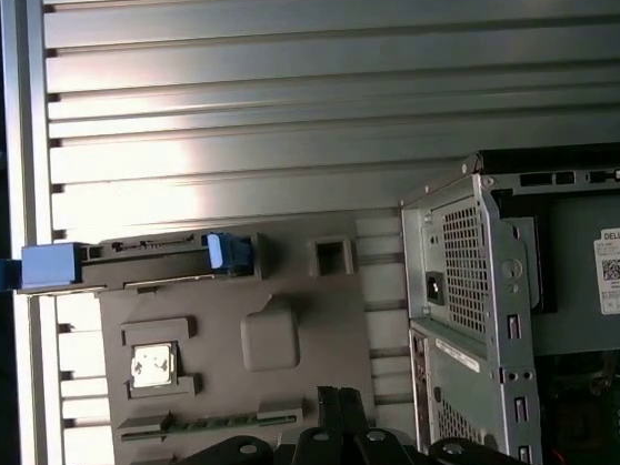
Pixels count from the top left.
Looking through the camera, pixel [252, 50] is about 15.1 in away.
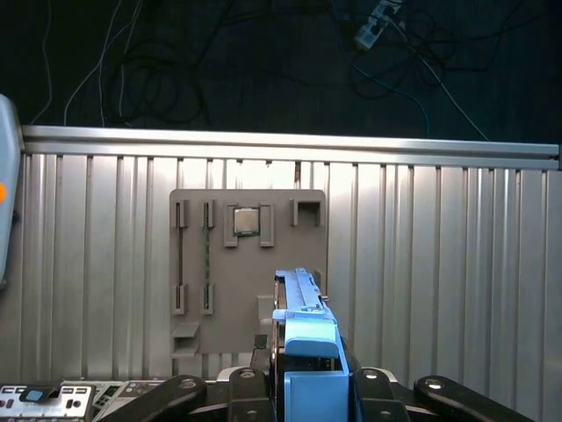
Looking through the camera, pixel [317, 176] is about 18.9 in away.
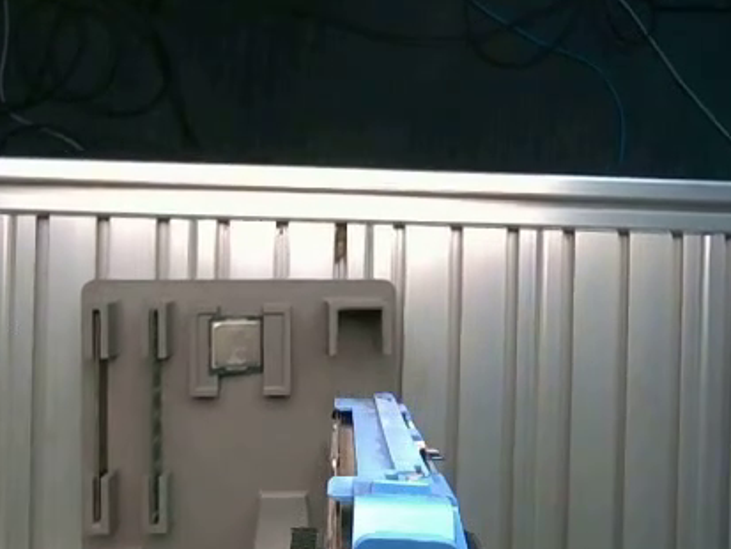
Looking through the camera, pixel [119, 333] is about 17.7 in away.
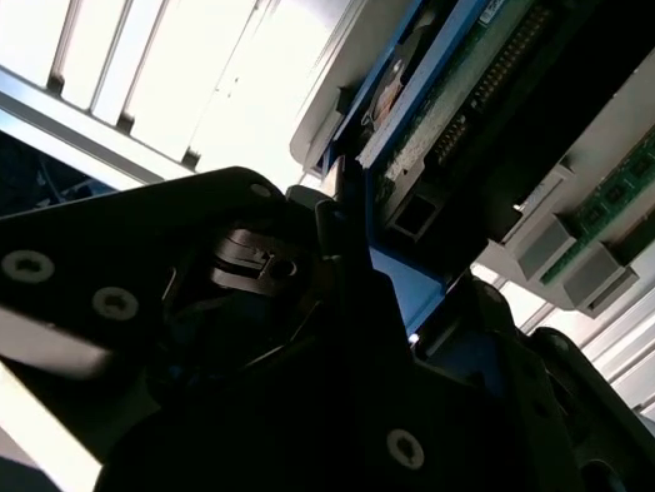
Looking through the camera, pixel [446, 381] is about 3.5 in away.
